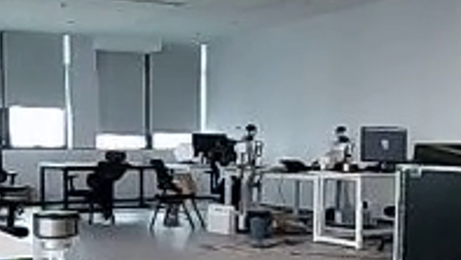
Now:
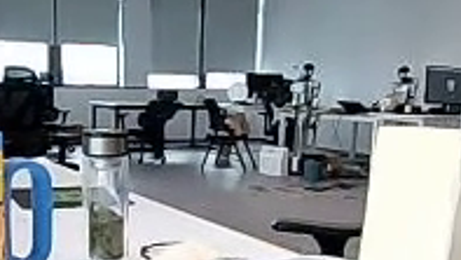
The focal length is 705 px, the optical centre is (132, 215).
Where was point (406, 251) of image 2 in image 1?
out of view
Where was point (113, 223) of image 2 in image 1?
out of view
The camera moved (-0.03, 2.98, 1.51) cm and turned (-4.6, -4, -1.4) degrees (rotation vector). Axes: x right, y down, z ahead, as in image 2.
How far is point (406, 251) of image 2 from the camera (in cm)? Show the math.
Match in image 1: out of view, so can't triangulate
Depth by eye: about 21.0 cm
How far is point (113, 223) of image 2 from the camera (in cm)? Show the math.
Match in image 1: out of view, so can't triangulate
Depth by eye: about 96.2 cm
